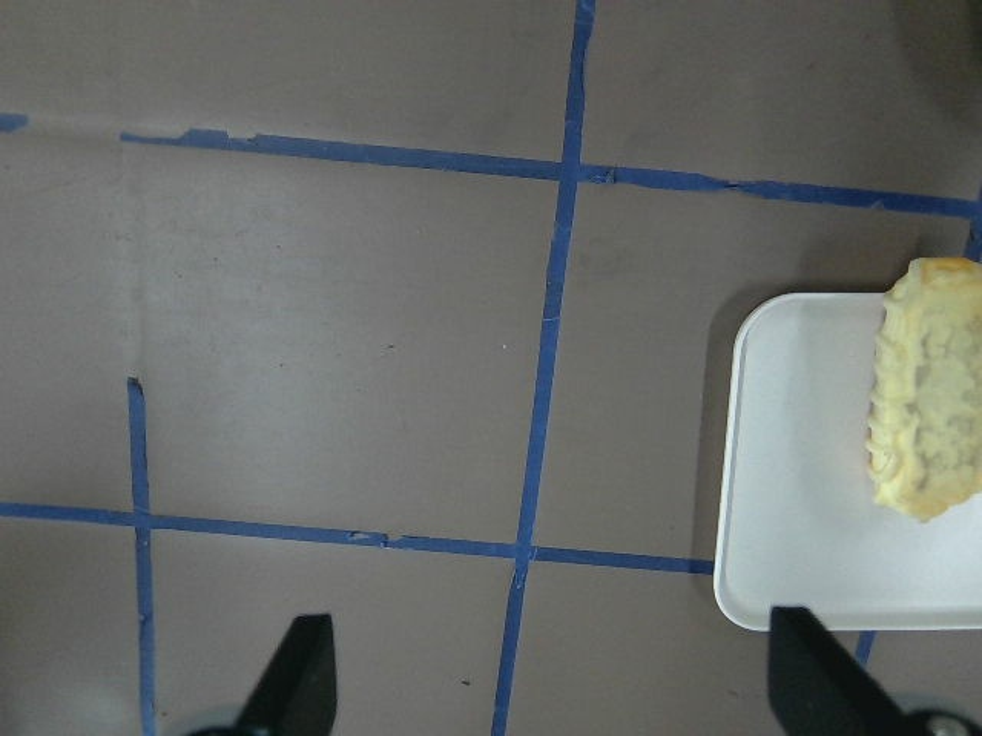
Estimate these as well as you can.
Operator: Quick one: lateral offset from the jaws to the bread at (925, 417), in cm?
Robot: It comes to 22.4 cm to the right.
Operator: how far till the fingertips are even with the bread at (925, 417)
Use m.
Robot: Close to 0.233 m.
